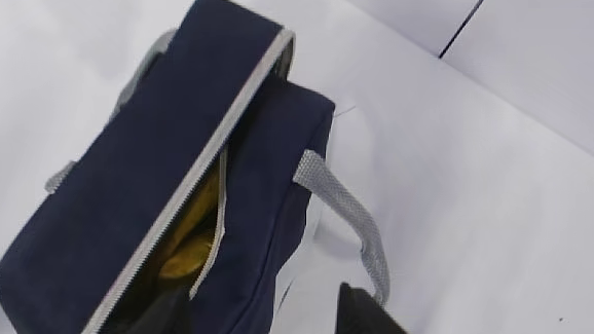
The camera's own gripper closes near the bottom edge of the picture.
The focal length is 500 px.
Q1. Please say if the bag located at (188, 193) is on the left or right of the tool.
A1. left

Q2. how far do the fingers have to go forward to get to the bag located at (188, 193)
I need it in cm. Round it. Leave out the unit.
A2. 14

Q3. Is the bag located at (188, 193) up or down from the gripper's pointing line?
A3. down

